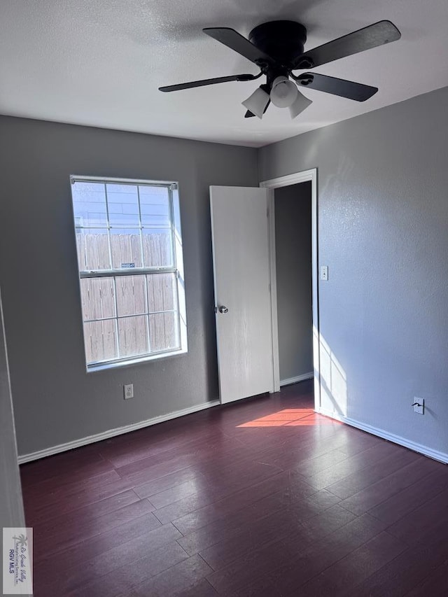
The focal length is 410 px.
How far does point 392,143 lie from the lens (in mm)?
2848

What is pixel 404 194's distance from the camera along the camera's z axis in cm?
280

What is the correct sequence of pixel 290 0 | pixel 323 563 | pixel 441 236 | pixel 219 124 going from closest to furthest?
pixel 290 0, pixel 323 563, pixel 441 236, pixel 219 124

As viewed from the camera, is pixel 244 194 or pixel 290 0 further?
pixel 244 194

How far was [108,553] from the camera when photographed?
6.61 feet

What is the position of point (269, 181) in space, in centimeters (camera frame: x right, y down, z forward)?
(44, -113, 395)

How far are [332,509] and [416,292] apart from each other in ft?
4.92

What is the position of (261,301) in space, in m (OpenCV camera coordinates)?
(0.37, 0.03, 4.02)

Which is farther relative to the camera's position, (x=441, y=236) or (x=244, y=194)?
(x=244, y=194)

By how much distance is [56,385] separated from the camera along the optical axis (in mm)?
3035

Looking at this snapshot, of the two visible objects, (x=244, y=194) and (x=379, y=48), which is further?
(x=244, y=194)

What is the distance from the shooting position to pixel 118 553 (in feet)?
6.62

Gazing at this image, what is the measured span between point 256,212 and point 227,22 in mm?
2222

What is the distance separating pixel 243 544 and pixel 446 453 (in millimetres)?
1558

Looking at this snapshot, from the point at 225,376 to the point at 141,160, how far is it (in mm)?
2050

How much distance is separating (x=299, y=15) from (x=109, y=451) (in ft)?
9.70

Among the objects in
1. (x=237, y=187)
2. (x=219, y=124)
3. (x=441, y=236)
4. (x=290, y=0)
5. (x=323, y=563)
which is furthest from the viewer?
(x=237, y=187)

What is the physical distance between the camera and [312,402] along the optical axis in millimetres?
3910

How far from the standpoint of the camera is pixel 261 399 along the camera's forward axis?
4039mm

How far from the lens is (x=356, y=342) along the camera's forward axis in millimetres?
3248

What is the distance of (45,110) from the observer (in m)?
2.68

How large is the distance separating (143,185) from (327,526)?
2.79m

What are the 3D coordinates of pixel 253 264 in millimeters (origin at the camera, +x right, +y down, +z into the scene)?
(288, -332, 3936)
